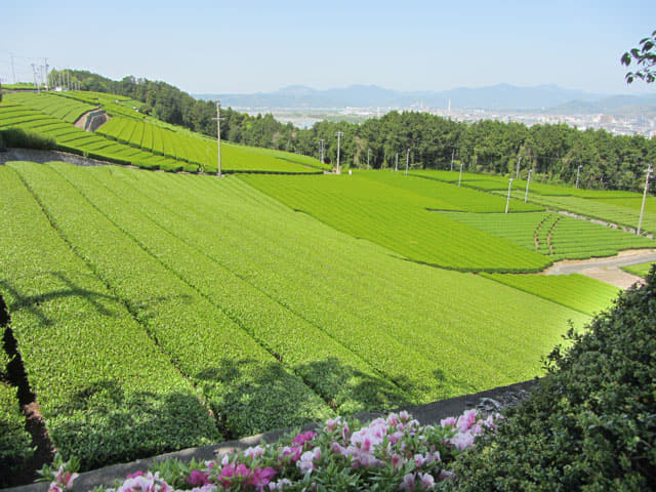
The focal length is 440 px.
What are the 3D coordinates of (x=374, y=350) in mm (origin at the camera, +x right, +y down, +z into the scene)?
(1112, 2481, 10438)

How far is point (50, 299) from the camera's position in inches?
350

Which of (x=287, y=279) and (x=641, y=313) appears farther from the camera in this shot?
(x=287, y=279)

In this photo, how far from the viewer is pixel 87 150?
133 ft

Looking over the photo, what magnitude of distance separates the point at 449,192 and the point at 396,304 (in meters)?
61.5

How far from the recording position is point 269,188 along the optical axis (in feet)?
161

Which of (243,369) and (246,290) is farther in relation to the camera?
(246,290)

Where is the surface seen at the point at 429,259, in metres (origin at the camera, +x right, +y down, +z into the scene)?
(7.62, 1.03, 32.69)

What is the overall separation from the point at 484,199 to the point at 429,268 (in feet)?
145

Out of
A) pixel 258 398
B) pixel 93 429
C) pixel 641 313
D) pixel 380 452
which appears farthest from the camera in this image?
pixel 258 398

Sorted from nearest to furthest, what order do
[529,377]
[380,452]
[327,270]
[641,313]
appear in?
1. [641,313]
2. [380,452]
3. [529,377]
4. [327,270]

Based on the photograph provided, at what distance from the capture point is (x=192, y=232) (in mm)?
18047

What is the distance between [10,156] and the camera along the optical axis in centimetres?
3116

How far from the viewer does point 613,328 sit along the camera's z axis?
291 cm

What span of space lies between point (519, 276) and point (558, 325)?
1337 cm

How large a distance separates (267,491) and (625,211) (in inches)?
3180

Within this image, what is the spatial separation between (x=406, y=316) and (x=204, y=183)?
104ft

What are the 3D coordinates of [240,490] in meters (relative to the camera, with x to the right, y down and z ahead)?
(-0.66, 1.85, 3.32)

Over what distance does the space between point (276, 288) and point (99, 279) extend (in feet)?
16.1

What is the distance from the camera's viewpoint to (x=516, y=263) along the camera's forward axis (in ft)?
121

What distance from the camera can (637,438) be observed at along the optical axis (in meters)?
2.16

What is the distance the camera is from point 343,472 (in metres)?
3.31

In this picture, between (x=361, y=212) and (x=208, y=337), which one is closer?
(x=208, y=337)
